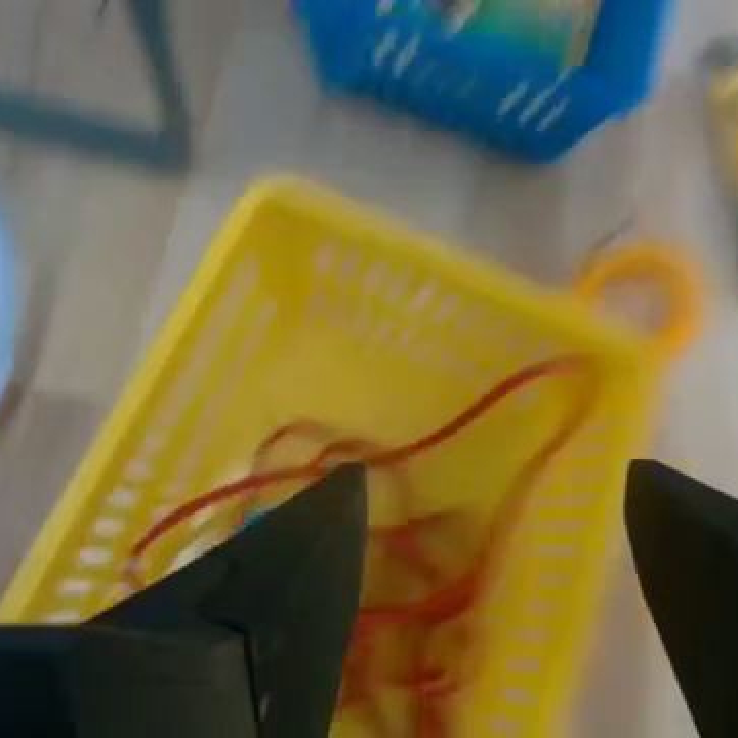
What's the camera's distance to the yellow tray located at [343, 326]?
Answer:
20.5 cm
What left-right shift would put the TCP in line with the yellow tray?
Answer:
4.2 cm to the left
